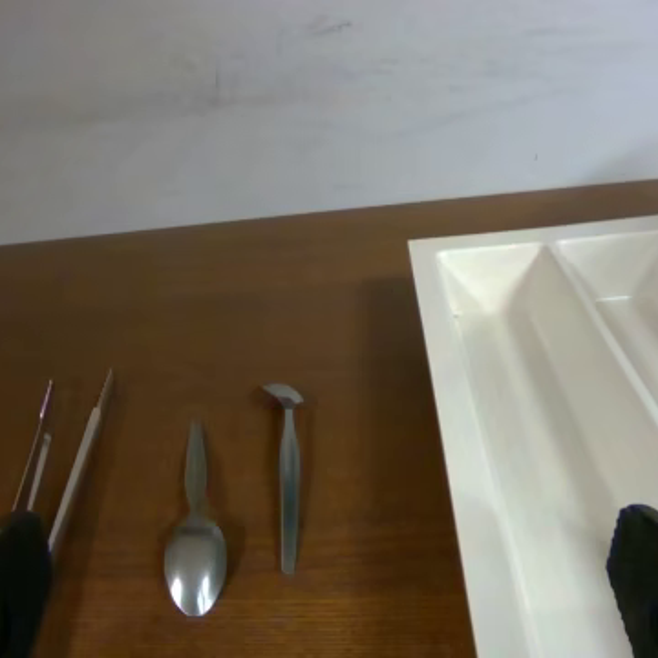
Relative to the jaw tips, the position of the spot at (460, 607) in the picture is lower.
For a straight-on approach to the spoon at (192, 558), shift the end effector 6.2 cm left and 13.3 cm down.
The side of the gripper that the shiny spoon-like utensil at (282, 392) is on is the left.
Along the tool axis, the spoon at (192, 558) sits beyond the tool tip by 12.0 cm.
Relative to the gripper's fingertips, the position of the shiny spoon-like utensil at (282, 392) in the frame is higher.
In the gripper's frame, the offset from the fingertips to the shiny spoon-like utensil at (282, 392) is 3.3 cm left, 12.7 cm down and 24.8 cm forward.
